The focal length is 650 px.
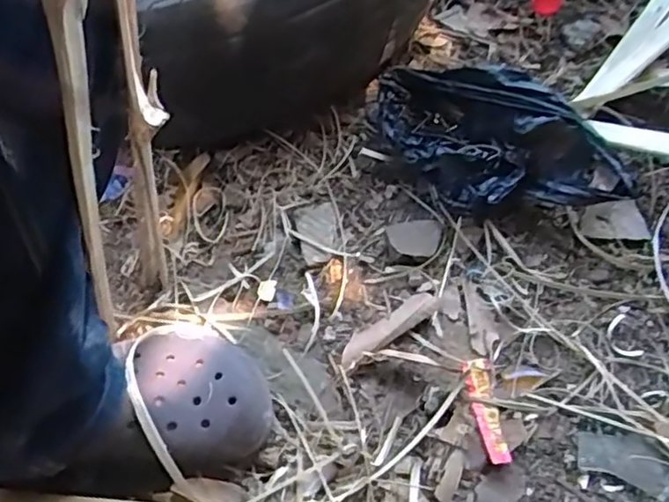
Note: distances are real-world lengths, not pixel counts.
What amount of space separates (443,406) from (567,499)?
0.114 m

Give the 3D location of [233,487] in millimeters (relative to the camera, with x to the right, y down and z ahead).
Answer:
(-79, 185, 507)

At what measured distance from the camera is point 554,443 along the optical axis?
20.19 inches

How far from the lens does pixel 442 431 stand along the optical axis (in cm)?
51.7

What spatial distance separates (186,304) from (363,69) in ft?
1.041

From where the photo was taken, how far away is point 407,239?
614 mm

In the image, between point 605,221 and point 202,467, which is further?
point 605,221

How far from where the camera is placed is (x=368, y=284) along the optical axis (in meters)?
0.608

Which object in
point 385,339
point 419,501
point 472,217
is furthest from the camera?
point 472,217

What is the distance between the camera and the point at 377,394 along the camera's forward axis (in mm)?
546

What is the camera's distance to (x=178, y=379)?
528 millimetres

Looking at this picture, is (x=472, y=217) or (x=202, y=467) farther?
(x=472, y=217)

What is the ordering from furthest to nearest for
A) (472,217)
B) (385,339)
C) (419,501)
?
(472,217) → (385,339) → (419,501)

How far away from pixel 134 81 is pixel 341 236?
29.2 centimetres

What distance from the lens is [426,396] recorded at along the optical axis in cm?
53.4

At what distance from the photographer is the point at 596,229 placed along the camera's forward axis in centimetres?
61.3

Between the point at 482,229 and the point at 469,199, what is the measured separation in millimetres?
37

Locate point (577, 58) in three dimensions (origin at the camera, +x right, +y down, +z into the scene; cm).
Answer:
(28.9, -22.9, 77.3)

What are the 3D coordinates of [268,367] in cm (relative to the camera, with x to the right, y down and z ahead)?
(-5.7, 10.2, 56.7)

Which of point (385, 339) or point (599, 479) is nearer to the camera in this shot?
point (599, 479)

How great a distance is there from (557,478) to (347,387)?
179 mm

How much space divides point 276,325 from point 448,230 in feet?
0.614

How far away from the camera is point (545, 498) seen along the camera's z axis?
49.4 cm
